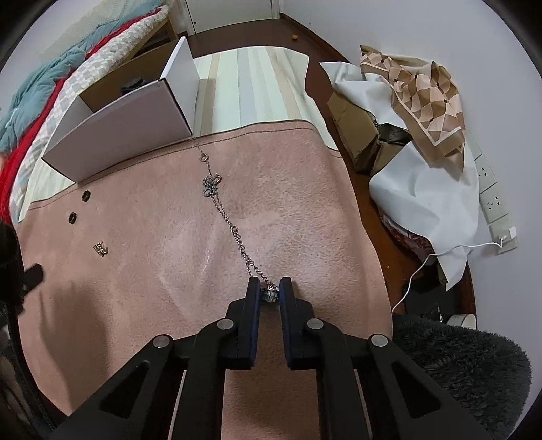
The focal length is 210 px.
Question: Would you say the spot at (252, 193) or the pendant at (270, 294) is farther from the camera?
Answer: spot at (252, 193)

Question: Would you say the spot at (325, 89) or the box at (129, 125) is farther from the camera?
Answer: spot at (325, 89)

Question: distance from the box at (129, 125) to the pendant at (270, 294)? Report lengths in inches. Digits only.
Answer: 7.3

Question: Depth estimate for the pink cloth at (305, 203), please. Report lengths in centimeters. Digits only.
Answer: 14.7

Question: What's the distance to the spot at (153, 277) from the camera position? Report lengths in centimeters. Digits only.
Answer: 13.8

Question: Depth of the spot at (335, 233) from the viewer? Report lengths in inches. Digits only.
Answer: 5.5

